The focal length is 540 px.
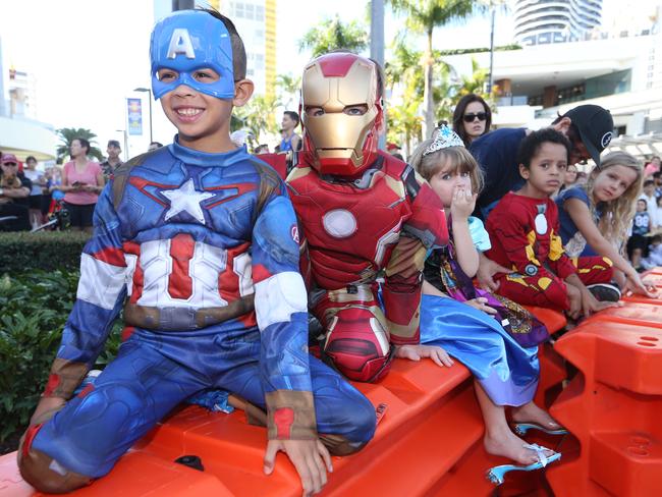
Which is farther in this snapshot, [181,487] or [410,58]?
[410,58]

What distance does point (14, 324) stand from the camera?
267 centimetres

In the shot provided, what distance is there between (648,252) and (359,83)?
8.39 m

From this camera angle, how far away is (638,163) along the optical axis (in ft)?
10.2

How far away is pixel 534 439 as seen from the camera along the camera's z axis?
2.44 metres

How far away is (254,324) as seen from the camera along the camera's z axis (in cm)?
147

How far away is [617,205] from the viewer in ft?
10.6

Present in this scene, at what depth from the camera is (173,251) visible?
4.58ft

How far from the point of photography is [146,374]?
1309 millimetres

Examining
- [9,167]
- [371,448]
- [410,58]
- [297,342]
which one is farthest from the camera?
[410,58]

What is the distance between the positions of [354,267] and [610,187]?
2034mm

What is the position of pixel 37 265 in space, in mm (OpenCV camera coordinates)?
(-2664, 152, 4926)

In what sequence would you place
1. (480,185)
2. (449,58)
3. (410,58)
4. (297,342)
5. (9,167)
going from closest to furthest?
(297,342) < (480,185) < (9,167) < (410,58) < (449,58)

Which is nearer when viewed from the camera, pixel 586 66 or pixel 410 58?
pixel 410 58

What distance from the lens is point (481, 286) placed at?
267 cm

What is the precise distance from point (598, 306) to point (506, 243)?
526 millimetres

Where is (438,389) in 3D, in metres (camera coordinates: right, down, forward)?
(0.33, 0.43, 1.67)

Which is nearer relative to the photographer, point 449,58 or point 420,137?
point 420,137

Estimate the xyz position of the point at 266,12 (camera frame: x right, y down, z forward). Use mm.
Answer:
(-8742, -31872, 73438)

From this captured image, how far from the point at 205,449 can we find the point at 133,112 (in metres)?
19.5

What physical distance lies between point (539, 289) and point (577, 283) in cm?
31

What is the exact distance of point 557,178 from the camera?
2.62 metres

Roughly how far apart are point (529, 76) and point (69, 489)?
3889 cm
